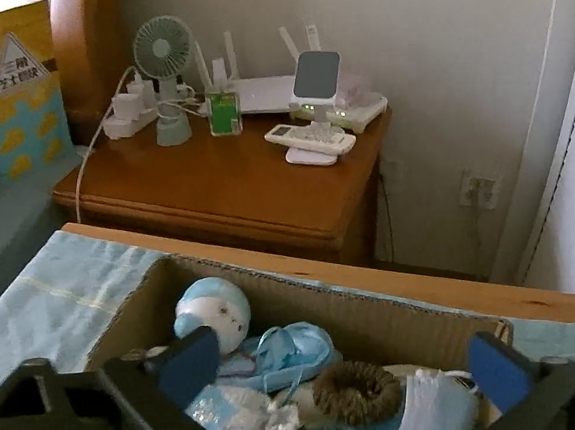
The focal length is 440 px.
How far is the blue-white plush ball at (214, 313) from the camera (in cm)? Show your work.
True size ≈ 4.4 cm
Edge pixels: (179, 300), (248, 326)
Size in pixels = √((248 − 179)² + (326 − 300)²) = 74 px
Distance = focal length × true size / size in pixels = 440 × 4.4 / 74 = 26.2 cm
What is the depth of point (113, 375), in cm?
7.6
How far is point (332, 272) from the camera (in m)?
0.369
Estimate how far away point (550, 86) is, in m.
0.718
